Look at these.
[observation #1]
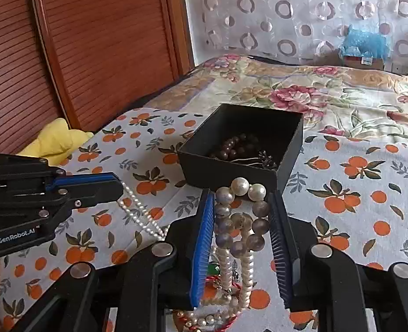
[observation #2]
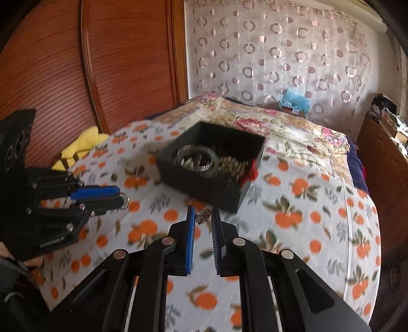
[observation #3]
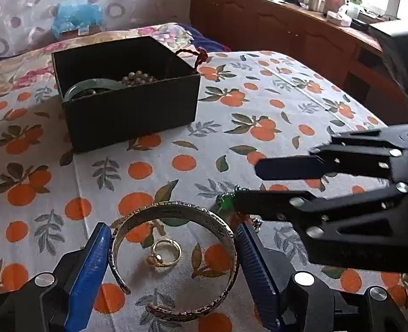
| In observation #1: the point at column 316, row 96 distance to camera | 109.2cm |
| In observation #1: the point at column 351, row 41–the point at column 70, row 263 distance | 210.5cm |
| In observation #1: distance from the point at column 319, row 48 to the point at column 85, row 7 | 171.9cm |
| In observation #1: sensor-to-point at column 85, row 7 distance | 86.7cm |
